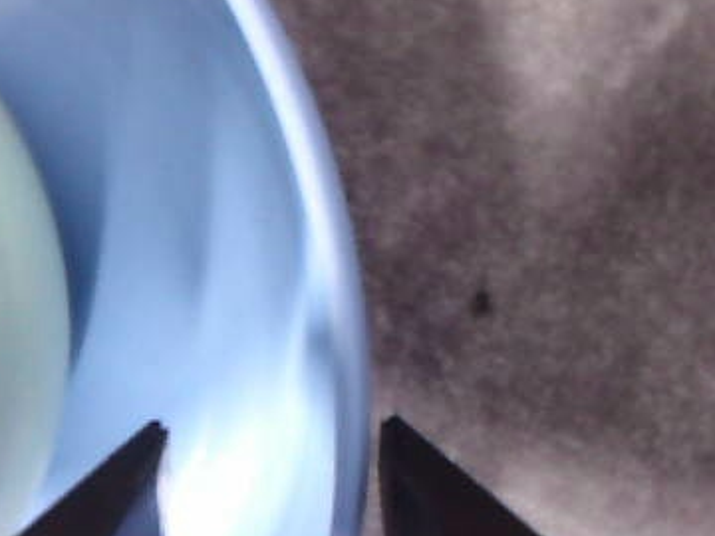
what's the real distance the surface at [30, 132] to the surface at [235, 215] About 4.6 cm
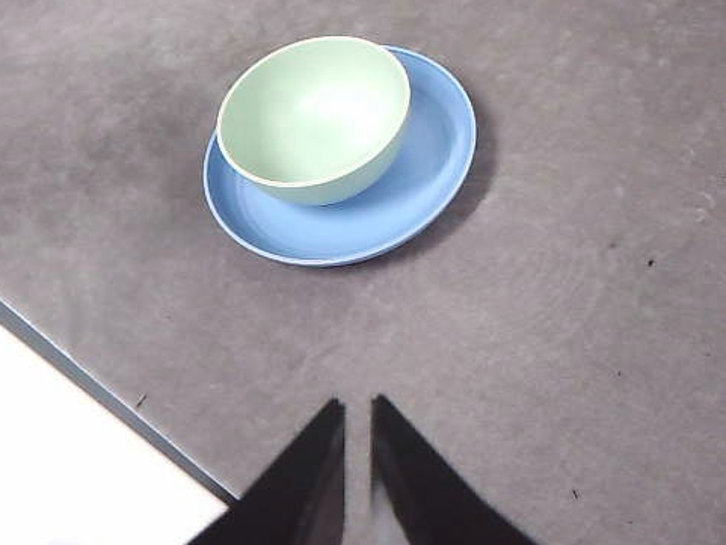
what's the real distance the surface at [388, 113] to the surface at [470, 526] About 41.7 cm
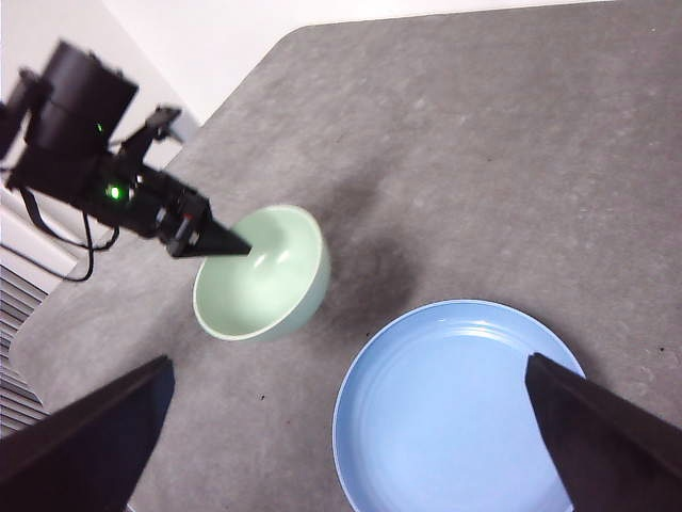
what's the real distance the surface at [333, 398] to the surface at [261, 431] About 7.6 cm
